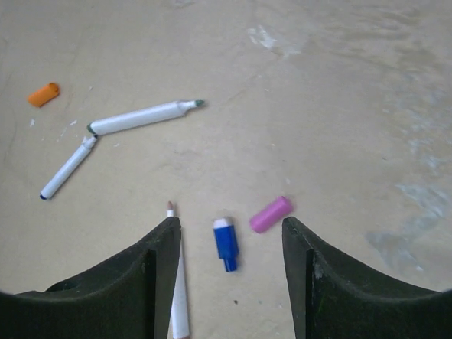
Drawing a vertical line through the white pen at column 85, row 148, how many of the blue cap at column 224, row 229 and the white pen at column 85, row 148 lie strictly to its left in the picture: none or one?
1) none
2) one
1

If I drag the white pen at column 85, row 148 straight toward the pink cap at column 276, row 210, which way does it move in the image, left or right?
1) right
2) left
1

